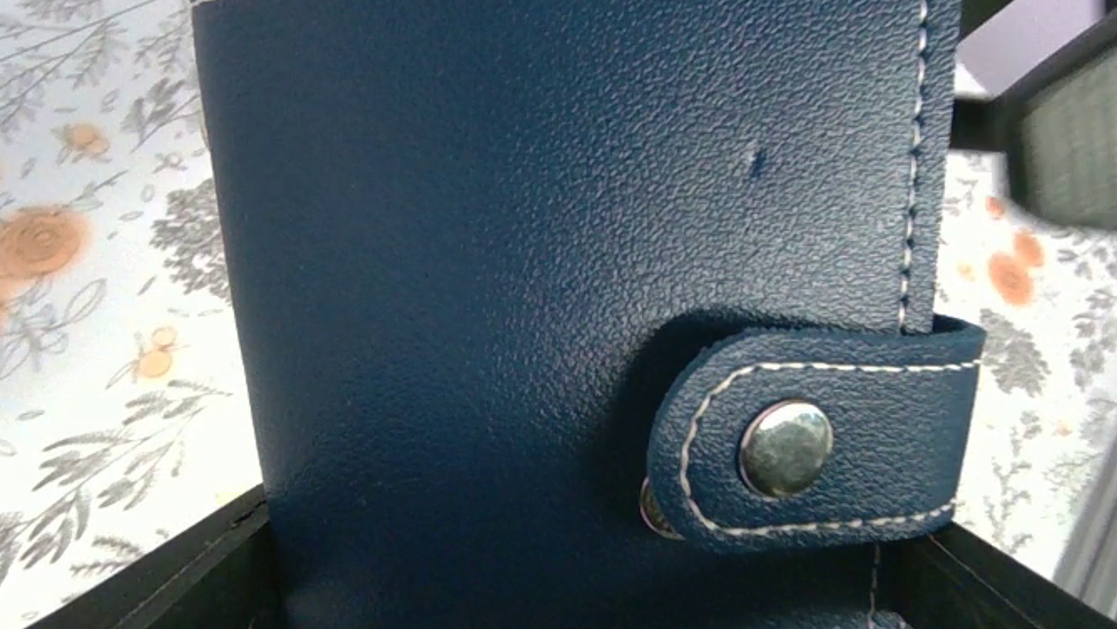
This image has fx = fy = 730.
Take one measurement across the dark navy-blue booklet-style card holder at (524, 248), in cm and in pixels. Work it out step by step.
Physical size ≈ 7.2 cm
Opposite edges: (236, 312), (931, 301)
Size in the image = √((931 - 236)² + (312 - 301)²) = 695 px
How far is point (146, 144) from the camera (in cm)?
31.6
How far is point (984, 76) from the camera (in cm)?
58.3
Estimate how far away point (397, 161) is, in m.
0.067
